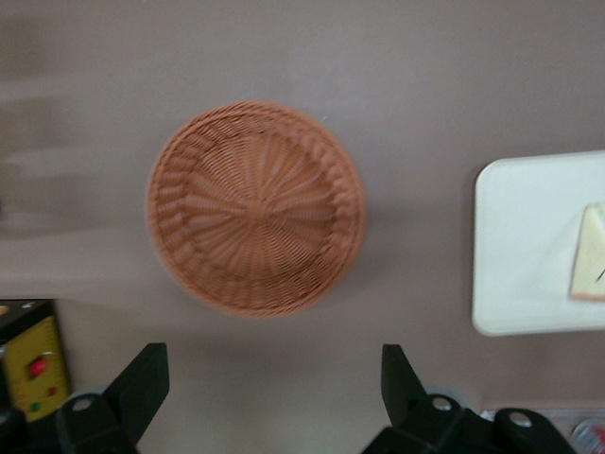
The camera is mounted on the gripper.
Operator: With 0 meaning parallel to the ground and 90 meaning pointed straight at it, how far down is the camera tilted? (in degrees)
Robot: 77°.
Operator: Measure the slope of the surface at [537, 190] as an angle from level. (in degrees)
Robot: 0°.
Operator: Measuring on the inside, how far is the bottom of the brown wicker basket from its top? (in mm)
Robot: 46 millimetres.
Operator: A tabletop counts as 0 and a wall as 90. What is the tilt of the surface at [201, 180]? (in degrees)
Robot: 7°.
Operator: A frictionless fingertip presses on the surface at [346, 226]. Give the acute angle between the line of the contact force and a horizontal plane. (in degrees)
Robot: 35°.
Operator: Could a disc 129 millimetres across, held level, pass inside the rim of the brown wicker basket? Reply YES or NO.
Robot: YES.
